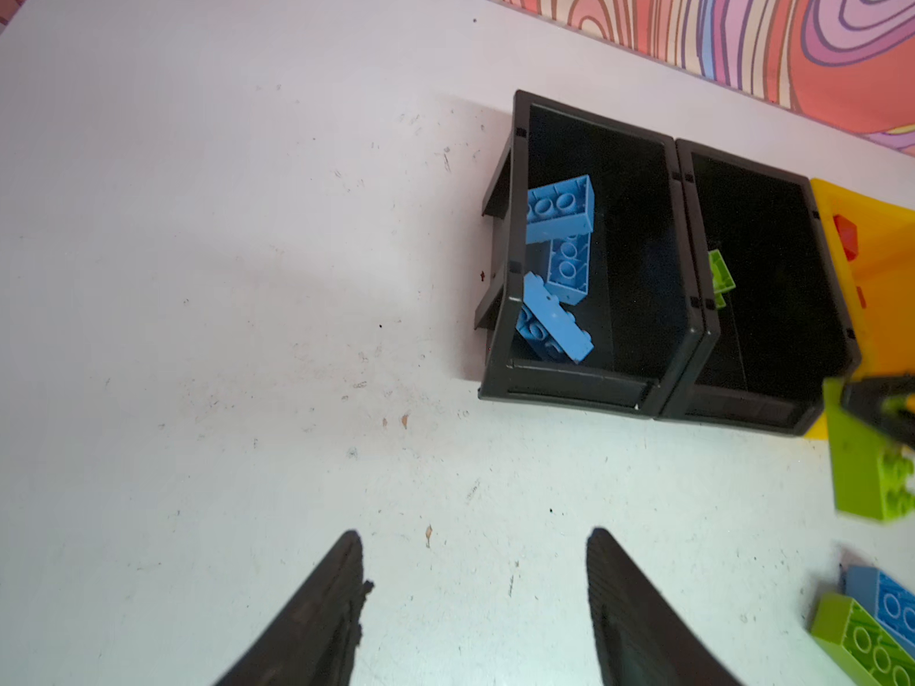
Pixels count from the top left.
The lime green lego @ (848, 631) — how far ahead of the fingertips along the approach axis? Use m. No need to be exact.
0.08 m
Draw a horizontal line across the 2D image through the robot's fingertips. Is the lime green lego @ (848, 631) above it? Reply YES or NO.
NO
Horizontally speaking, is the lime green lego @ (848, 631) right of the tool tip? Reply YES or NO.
YES
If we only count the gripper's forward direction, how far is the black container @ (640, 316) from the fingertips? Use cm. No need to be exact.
18 cm
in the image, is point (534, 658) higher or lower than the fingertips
lower
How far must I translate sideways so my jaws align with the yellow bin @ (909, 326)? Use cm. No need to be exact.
36 cm to the right
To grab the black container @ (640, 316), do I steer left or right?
right
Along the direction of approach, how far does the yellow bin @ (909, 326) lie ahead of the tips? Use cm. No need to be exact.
22 cm
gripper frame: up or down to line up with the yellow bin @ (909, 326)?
down
